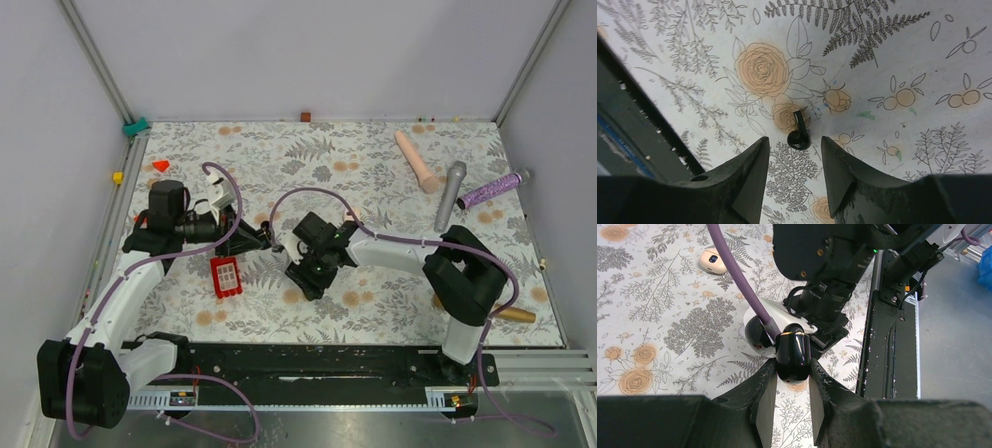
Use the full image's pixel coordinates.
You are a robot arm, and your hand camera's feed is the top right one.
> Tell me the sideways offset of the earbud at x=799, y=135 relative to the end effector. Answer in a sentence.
The left/right displacement of the earbud at x=799, y=135 relative to the tool tip is 0.3 centimetres to the right.
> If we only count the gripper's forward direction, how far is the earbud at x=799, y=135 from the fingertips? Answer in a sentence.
The along-axis distance from the fingertips to the earbud at x=799, y=135 works out to 0.5 centimetres.
